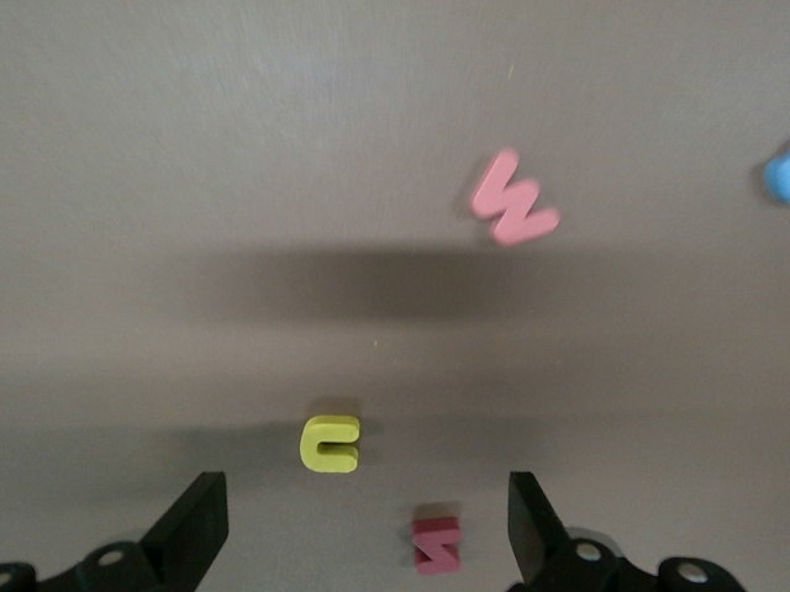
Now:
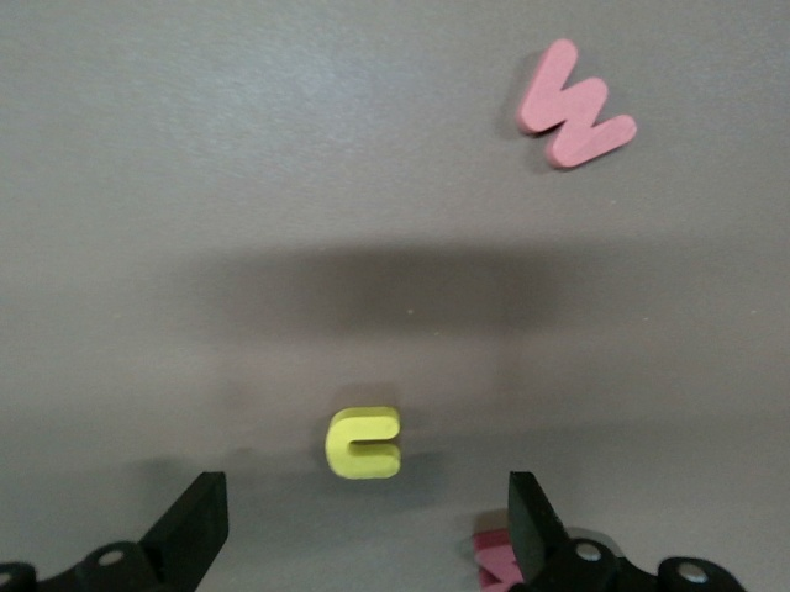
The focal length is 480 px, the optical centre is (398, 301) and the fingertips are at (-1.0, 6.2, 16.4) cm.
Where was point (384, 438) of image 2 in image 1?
[347, 441]
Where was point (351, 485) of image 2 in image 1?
[317, 476]
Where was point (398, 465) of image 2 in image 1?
[356, 463]
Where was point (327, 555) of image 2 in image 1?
[293, 532]
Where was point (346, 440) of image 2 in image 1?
[316, 441]
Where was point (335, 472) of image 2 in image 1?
[305, 465]
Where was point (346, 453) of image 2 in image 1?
[315, 451]
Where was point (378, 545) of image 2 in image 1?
[334, 527]
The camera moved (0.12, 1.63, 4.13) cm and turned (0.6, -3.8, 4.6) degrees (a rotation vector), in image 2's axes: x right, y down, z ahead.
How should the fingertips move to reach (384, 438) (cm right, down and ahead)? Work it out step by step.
In image 1: (347, 441)
Lens distortion: small, but there's too little parallax to triangulate reliably
Depth ≈ 15.8 cm
Right of the camera = (x − centre x) × depth / focal length = (384 − 398) × 15.8 / 480 = -0.5 cm
Down from the camera = (y − centre y) × depth / focal length = (438 − 301) × 15.8 / 480 = 4.5 cm
Offset = (right, down, depth) − fingertips = (-0.5, 4.5, 15.8) − (-1.0, 6.2, 16.4) = (0.5, -1.7, -0.6) cm
Between the fingers? maybe
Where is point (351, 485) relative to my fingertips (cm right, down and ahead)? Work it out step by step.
In image 1: (317, 476)
Lens distortion: small, but there's too little parallax to triangulate reliably
Depth ≈ 17.0 cm
Right of the camera = (x − centre x) × depth / focal length = (351 − 398) × 17.0 / 480 = -1.7 cm
Down from the camera = (y − centre y) × depth / focal length = (485 − 301) × 17.0 / 480 = 6.5 cm
Offset = (right, down, depth) − fingertips = (-1.7, 6.5, 17.0) − (-1.0, 6.2, 16.4) = (-0.7, 0.3, 0.6) cm
Between the fingers? maybe
